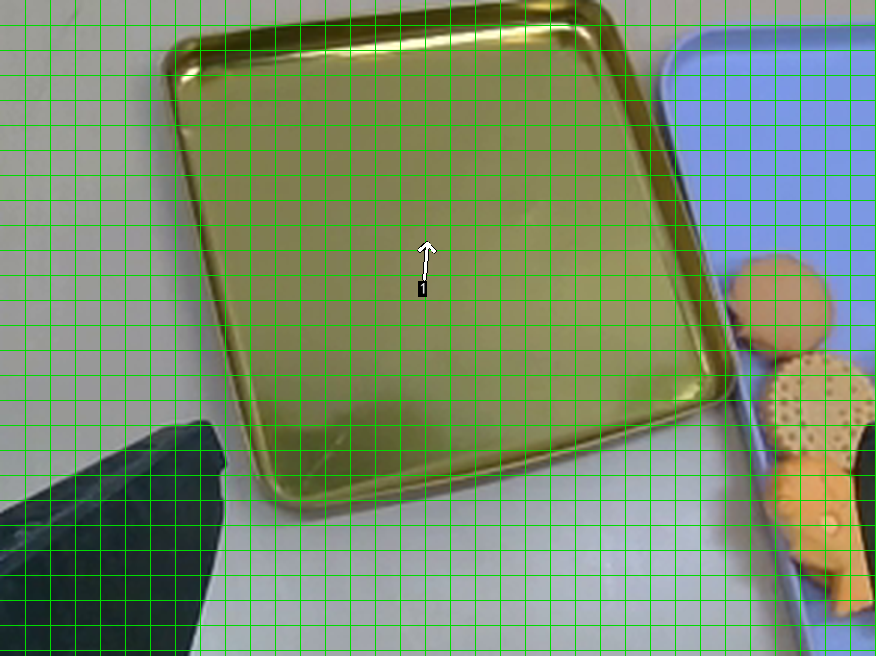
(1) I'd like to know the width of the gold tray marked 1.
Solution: 0.178 m
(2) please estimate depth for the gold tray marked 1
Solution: 0.419 m
